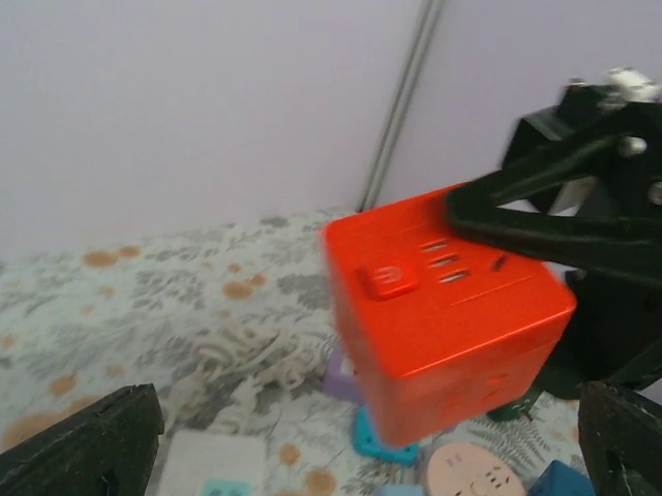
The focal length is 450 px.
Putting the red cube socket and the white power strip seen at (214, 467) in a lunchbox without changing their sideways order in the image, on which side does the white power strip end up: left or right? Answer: left
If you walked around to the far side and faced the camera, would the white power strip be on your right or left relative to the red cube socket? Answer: right
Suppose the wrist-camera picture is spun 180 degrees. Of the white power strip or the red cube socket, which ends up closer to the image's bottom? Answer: the red cube socket
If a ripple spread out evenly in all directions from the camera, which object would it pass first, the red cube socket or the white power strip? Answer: the red cube socket
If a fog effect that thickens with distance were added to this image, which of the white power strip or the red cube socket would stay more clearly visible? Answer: the red cube socket
